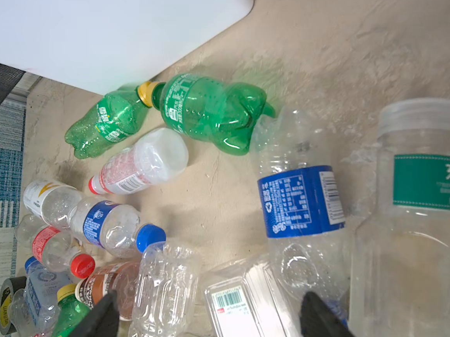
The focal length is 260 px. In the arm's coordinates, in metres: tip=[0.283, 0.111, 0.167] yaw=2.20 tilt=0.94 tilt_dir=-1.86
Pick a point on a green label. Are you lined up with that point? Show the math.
Green label: pixel (427, 186)
Going straight down, the gripper lands at: (306, 272)
Error right in the image ≈ 0.069 m
Error up in the image ≈ 0.047 m
Image right, in the arm's axes = (cos(yaw), sin(yaw)) = (cos(2.20), sin(2.20)) = (-0.589, 0.808)
Image up, in the arm's axes = (-sin(yaw), cos(yaw)) = (-0.808, -0.589)
Move = error right × image right + error up × image up = 0.069 × (-0.589, 0.808) + 0.047 × (-0.808, -0.589) = (-0.079, 0.028) m
New position = tip + move = (0.283, 0.111) + (-0.079, 0.028) = (0.204, 0.139) m
Distance to move = √((-0.079)² + 0.028²) = 0.084 m
Lined up (within 0.02 m)? 0.084 ≥ 0.02, so no
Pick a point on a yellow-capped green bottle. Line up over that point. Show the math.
Yellow-capped green bottle: pixel (215, 111)
Going straight down, the gripper lands at: (306, 272)
Error right in the image ≈ -0.065 m
Error up in the image ≈ 0.119 m
Image right, in the arm's axes = (cos(yaw), sin(yaw)) = (cos(2.20), sin(2.20)) = (-0.589, 0.808)
Image up, in the arm's axes = (-sin(yaw), cos(yaw)) = (-0.808, -0.589)
Move = error right × image right + error up × image up = -0.065 × (-0.589, 0.808) + 0.119 × (-0.808, -0.589) = (-0.058, -0.123) m
New position = tip + move = (0.283, 0.111) + (-0.058, -0.123) = (0.225, -0.012) m
Distance to move = √((-0.058)² + (-0.123)²) = 0.136 m
Lined up before the move (within 0.02 m)? 0.136 ≥ 0.02, so no
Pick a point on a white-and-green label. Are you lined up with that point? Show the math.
White-and-green label: pixel (178, 89)
Going straight down, the gripper lands at: (306, 272)
Error right in the image ≈ -0.105 m
Error up in the image ≈ 0.150 m
Image right, in the arm's axes = (cos(yaw), sin(yaw)) = (cos(2.20), sin(2.20)) = (-0.589, 0.808)
Image up, in the arm's axes = (-sin(yaw), cos(yaw)) = (-0.808, -0.589)
Move = error right × image right + error up × image up = -0.105 × (-0.589, 0.808) + 0.150 × (-0.808, -0.589) = (-0.059, -0.173) m
New position = tip + move = (0.283, 0.111) + (-0.059, -0.173) = (0.224, -0.062) m
Distance to move = √((-0.059)² + (-0.173)²) = 0.183 m
Lined up (within 0.02 m)? 0.183 ≥ 0.02, so no
